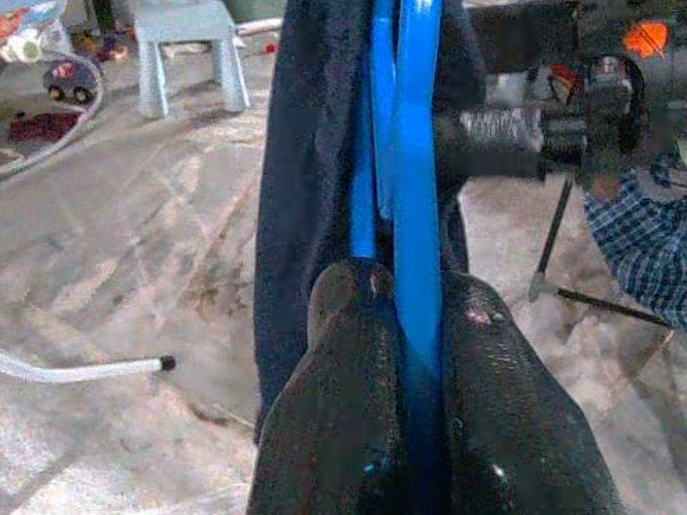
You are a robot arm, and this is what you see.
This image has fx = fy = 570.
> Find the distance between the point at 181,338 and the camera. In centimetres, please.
108.2
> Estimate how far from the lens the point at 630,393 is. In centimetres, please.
105.0
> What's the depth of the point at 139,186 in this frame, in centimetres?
146.3
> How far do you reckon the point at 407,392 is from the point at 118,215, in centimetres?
140.6
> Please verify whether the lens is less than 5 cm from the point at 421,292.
No.
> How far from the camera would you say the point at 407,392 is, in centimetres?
7.3
